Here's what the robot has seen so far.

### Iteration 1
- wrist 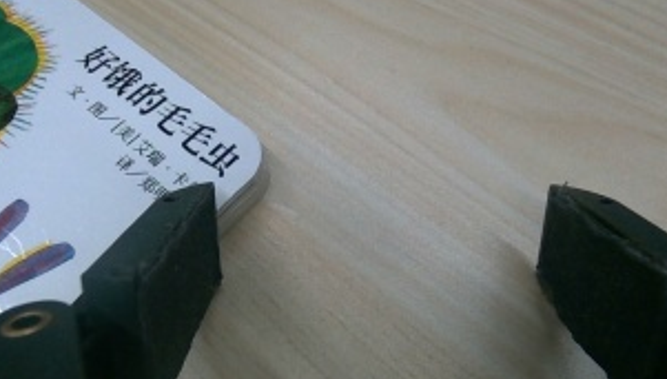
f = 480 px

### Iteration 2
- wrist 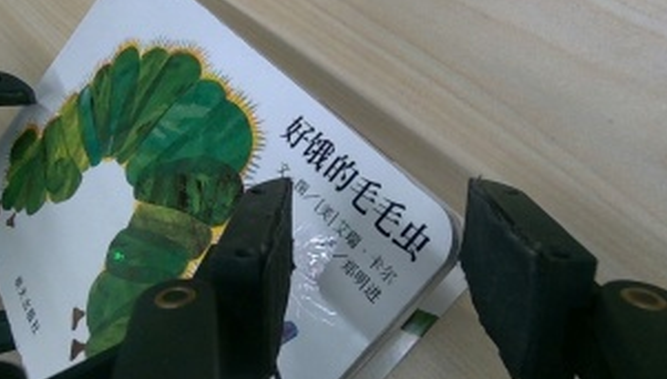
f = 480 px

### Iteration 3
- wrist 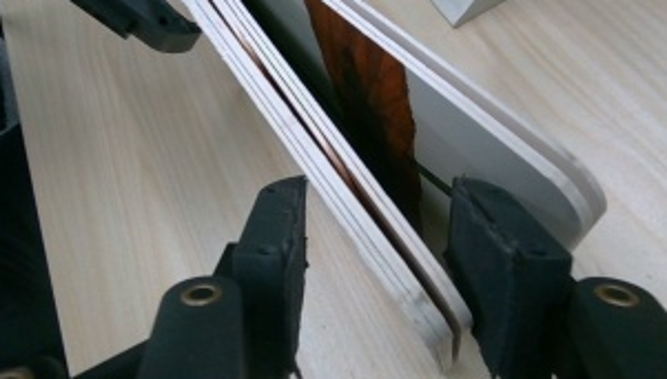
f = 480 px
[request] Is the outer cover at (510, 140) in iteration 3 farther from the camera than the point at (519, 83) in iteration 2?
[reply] no
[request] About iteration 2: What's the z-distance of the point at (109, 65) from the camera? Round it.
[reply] ~19 centimeters
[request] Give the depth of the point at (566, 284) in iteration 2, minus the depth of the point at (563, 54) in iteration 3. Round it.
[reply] -15 centimeters
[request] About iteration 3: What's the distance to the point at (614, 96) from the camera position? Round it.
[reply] ~21 centimeters
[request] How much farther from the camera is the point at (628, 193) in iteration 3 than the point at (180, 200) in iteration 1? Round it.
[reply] 11 centimeters
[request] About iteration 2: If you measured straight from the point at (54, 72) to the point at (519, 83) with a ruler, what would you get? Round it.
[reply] ~18 centimeters
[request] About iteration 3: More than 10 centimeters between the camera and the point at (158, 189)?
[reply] yes
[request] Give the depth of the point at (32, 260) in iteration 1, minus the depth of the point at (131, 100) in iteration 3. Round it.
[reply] -17 centimeters
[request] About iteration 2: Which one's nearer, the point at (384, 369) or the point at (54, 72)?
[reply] the point at (384, 369)
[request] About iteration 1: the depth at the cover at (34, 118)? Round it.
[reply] ~13 centimeters
